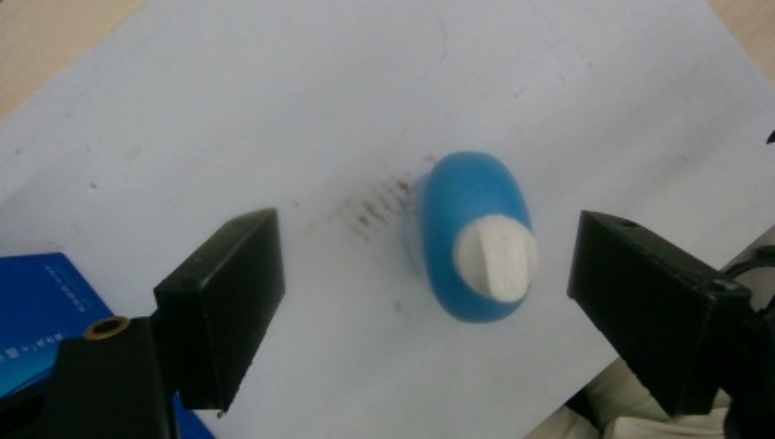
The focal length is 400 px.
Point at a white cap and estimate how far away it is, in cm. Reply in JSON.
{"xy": [496, 249], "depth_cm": 15.1}
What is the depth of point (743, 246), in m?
0.354
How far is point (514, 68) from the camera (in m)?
0.348
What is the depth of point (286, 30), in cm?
34.2
